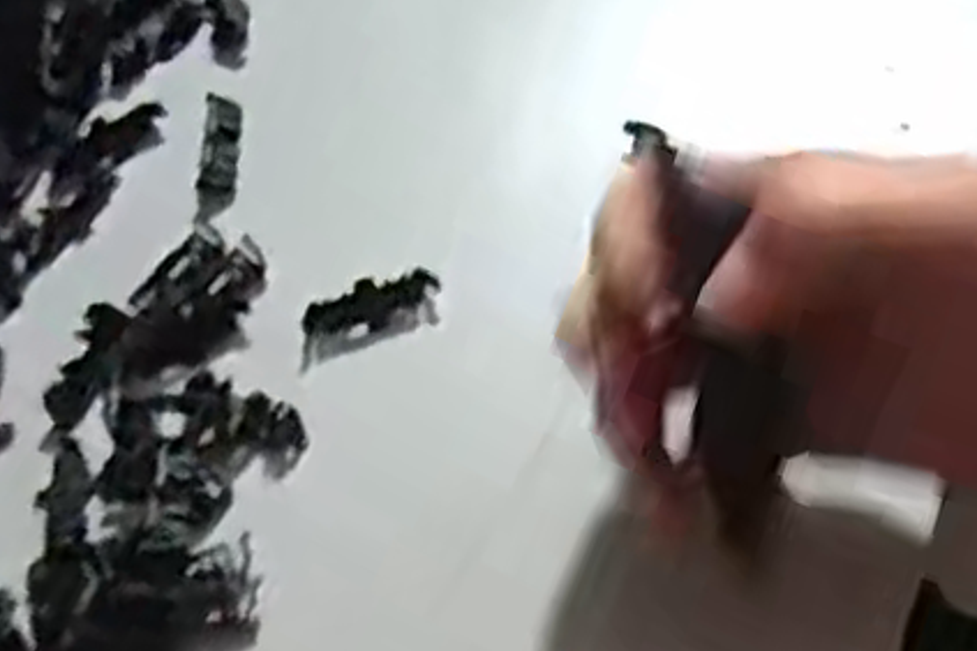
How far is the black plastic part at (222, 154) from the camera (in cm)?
39.2
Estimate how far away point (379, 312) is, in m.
0.35
